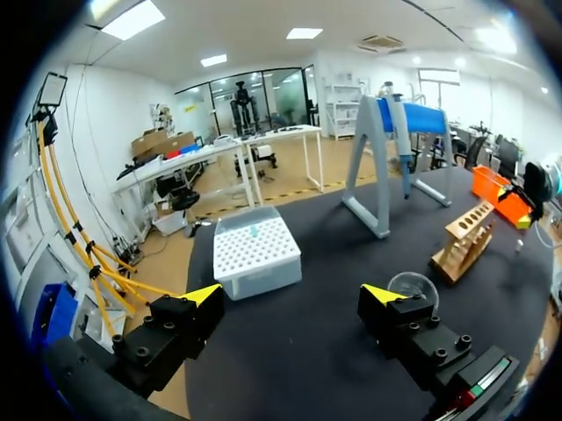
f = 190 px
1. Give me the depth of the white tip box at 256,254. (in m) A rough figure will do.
0.3 m
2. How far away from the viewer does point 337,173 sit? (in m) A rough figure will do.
2.6 m
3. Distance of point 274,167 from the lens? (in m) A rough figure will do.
3.0 m
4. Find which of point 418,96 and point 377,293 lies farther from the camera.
point 418,96
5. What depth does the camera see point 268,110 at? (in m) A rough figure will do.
5.1 m
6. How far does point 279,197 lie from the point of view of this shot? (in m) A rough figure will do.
2.2 m
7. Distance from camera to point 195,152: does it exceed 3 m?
no
